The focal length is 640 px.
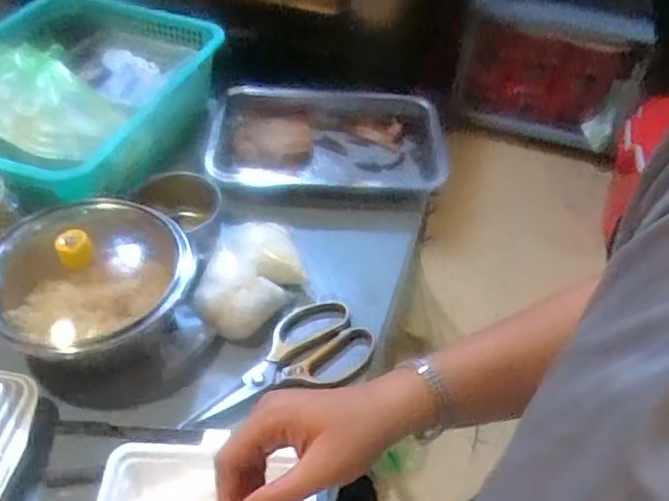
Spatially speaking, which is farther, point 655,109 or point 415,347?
point 655,109

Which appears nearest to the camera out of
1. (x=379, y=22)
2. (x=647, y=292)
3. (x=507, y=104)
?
(x=647, y=292)

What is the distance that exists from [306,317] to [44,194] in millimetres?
319

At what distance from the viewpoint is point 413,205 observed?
0.88 metres

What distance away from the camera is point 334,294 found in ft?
2.37

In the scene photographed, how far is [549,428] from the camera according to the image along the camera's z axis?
0.30 metres

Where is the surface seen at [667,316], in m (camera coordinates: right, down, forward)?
(0.130, 0.026, 0.249)

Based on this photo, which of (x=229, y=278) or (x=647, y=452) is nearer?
(x=647, y=452)

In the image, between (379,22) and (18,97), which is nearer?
(18,97)

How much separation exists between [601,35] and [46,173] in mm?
2158

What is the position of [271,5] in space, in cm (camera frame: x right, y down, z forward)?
(-14.8, -57.6, 150.0)

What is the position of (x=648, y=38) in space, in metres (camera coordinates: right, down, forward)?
(1.173, -0.790, 2.382)

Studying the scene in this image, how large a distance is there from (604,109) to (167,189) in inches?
81.41

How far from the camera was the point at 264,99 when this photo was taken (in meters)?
0.94

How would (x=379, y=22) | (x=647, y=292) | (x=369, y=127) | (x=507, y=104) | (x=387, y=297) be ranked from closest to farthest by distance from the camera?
(x=647, y=292) < (x=387, y=297) < (x=369, y=127) < (x=379, y=22) < (x=507, y=104)

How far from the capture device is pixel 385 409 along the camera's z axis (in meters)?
0.42

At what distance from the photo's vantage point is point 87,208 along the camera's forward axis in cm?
66.2

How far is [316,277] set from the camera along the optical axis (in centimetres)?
72.9

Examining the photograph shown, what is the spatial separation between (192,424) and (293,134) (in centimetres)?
47.0

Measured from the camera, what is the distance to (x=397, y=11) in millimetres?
1881

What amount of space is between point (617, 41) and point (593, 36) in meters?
0.15

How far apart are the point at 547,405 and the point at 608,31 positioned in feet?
7.53

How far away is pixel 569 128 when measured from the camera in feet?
8.08
